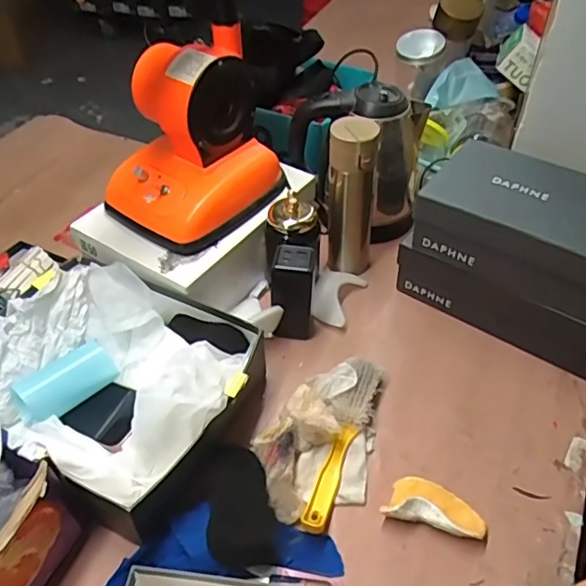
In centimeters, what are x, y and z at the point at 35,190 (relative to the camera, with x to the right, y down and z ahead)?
(-46.4, -18.5, 102.7)

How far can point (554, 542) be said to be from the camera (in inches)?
23.42

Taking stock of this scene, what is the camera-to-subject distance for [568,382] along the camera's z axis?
73.1cm

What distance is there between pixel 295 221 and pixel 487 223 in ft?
0.791

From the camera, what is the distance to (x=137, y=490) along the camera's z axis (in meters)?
0.587

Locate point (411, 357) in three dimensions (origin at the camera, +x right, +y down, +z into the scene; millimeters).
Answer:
(161, 88, 771)

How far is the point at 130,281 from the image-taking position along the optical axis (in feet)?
2.423

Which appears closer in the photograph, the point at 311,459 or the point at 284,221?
the point at 311,459

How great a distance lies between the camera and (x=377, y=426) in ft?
2.263

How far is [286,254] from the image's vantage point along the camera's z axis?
0.716m

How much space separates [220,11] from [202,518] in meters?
0.581

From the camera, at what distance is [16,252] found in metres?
0.848

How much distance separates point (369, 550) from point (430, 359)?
0.271m

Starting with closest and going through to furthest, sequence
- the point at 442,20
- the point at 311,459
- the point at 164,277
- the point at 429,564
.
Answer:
1. the point at 429,564
2. the point at 311,459
3. the point at 164,277
4. the point at 442,20

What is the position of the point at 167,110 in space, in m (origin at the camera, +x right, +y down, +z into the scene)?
(-0.157, -0.229, 0.714)

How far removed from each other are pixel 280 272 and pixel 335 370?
0.140 m

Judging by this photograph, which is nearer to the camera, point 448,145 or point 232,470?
point 232,470

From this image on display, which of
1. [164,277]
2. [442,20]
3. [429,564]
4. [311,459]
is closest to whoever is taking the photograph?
[429,564]

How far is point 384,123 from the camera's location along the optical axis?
2.666 feet

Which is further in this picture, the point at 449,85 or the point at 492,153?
the point at 449,85

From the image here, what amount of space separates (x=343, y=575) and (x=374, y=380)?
22.6 centimetres

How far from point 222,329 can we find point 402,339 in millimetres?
253

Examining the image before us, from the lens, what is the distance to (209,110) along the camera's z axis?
2.343ft
